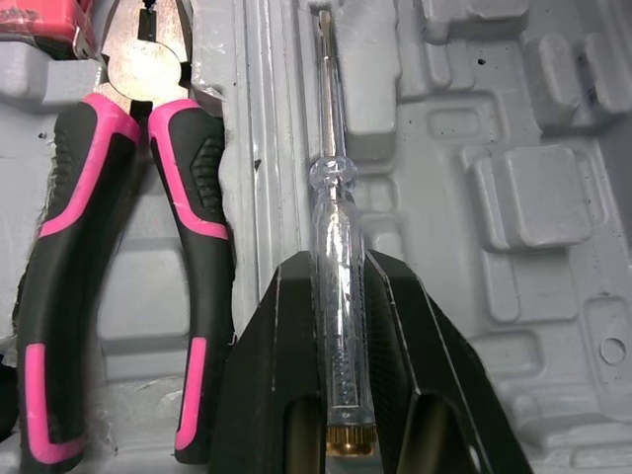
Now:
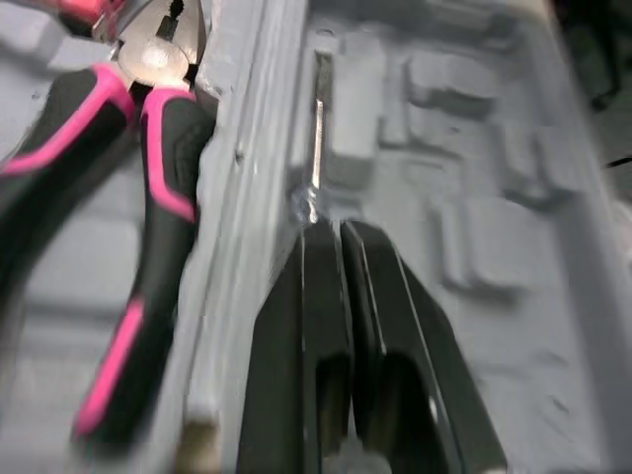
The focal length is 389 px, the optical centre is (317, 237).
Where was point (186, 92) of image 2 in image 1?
[186, 100]
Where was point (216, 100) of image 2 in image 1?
[219, 100]
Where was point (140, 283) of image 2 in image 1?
[196, 316]
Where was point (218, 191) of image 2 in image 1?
[245, 207]
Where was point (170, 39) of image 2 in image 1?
[154, 39]
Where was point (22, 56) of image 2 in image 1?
[16, 99]
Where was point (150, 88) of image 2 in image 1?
[149, 103]
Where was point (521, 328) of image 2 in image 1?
[573, 277]
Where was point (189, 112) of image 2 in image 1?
[195, 123]
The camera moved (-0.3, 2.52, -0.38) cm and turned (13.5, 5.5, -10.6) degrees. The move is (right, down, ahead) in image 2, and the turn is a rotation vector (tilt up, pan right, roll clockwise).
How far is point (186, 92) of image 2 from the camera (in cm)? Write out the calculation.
Same point in image 1: (186, 100)
Lens distortion: small
Corrected for the turn = (186, 100) rotated by (-13.5, -5.5, 10.6) degrees = (171, 169)
Parallax in y = 169 − 92 = 77 px
Pixels from centre = 169 − 237 = -68 px
Depth = (focal length × move down − pixels from centre × move ahead) ÷ parallax = (389 × 2.52 − (-68) × (-0.38)) ÷ 77 = (980.28 − 25.84) ÷ 77 = 954.44 ÷ 77 = 12.4 cm
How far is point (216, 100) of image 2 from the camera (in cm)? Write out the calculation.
Same point in image 1: (219, 100)
Lens distortion: small
Corrected for the turn = (219, 100) rotated by (-13.5, -5.5, 10.6) degrees = (203, 176)
Parallax in y = 176 − 100 = 76 px
Pixels from centre = 176 − 237 = -61 px
Depth = (focal length × move down − pixels from centre × move ahead) ÷ parallax = (389 × 2.52 − (-61) × (-0.38)) ÷ 76 = (980.28 − 23.18) ÷ 76 = 957.1 ÷ 76 = 12.6 cm
